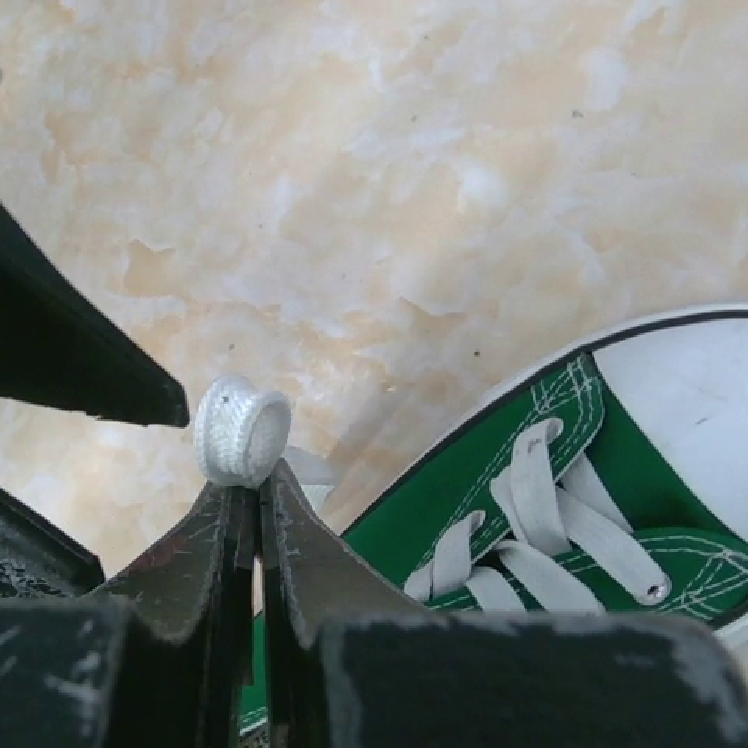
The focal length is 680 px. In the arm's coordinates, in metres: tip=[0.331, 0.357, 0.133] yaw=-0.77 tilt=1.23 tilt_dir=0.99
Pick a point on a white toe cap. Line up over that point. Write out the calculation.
White toe cap: at (744, 396)
Going straight down, the gripper lands at: (381, 511)
Gap right in the picture: about 0.103 m
Gap up in the picture: about 0.022 m
Picture right, in the arm's axes = (cos(yaw), sin(yaw)) = (cos(-0.77), sin(-0.77)) = (0.718, -0.696)
Picture up, in the arm's axes = (-sin(yaw), cos(yaw)) = (0.696, 0.718)
Move = gap right * picture right + gap up * picture up = 0.103 * (0.718, -0.696) + 0.022 * (0.696, 0.718) = (0.089, -0.056) m
New position = tip + move = (0.331, 0.357) + (0.089, -0.056) = (0.420, 0.301) m
Length of the move = sqrt(0.089^2 + (-0.056)^2) = 0.105 m
Lined up already (within 0.02 m)? 0.105 >= 0.02, so no
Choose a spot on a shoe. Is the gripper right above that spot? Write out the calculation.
Shoe: at (670, 479)
Going straight down, the gripper lands at: (381, 511)
Gap right in the picture: about 0.083 m
Gap up in the picture: about 0.002 m
Picture right, in the arm's axes = (cos(yaw), sin(yaw)) = (cos(-0.77), sin(-0.77)) = (0.718, -0.696)
Picture up, in the arm's axes = (-sin(yaw), cos(yaw)) = (0.696, 0.718)
Move = gap right * picture right + gap up * picture up = 0.083 * (0.718, -0.696) + 0.002 * (0.696, 0.718) = (0.061, -0.056) m
New position = tip + move = (0.331, 0.357) + (0.061, -0.056) = (0.392, 0.301) m
Length of the move = sqrt(0.061^2 + (-0.056)^2) = 0.083 m
Lined up (within 0.02 m)? 0.083 >= 0.02, so no
